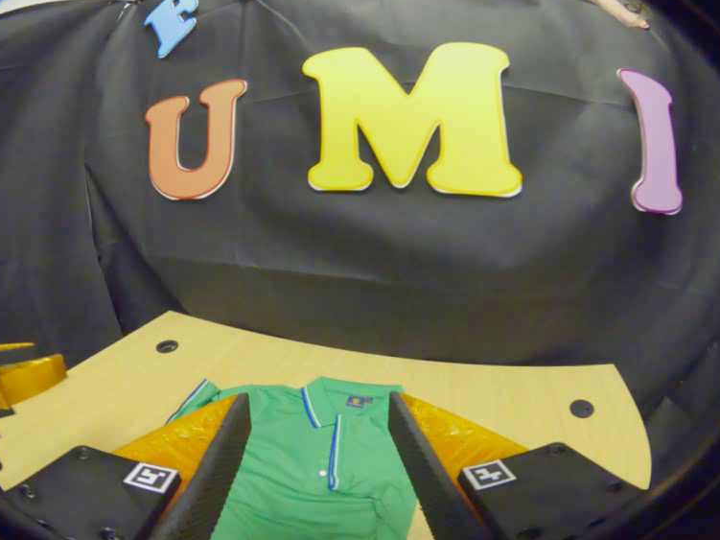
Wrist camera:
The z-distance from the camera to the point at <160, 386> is 0.427 m.
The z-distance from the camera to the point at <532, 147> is 0.397 m.
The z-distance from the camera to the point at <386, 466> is 0.321 m.
